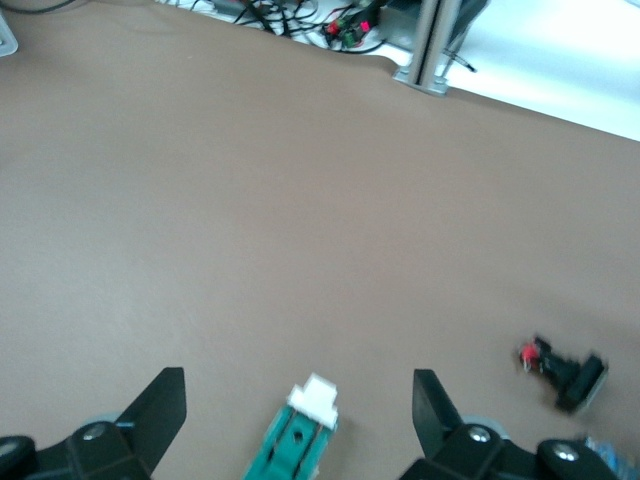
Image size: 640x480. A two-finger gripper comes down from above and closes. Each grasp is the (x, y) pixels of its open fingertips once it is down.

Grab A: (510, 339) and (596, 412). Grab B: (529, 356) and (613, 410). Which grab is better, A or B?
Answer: A

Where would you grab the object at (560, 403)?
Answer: [[538, 398], [567, 346]]

